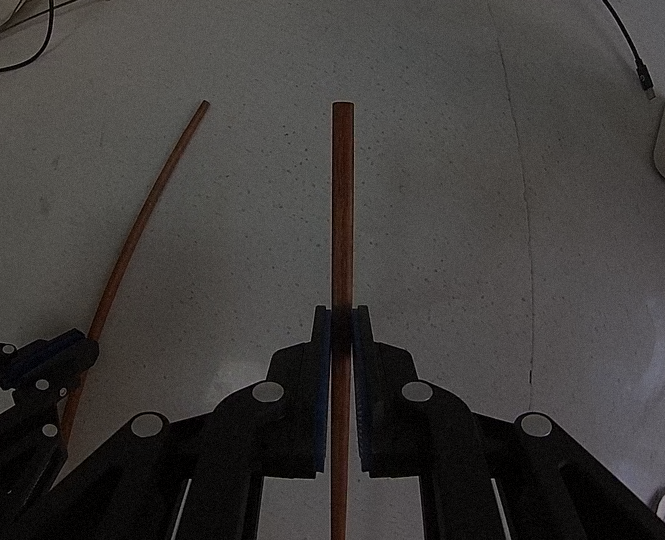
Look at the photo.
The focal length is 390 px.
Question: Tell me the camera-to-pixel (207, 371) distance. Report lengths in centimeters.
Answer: 18.8 centimetres

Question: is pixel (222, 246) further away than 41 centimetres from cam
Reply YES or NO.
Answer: NO

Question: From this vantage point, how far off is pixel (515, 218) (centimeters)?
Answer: 18.6 centimetres

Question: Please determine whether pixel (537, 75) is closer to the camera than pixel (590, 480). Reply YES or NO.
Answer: NO

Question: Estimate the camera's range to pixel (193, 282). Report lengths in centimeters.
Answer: 19.3 centimetres

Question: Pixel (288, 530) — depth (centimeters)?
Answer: 17.7 centimetres

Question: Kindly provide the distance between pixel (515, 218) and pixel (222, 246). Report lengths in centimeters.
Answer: 15.3 centimetres

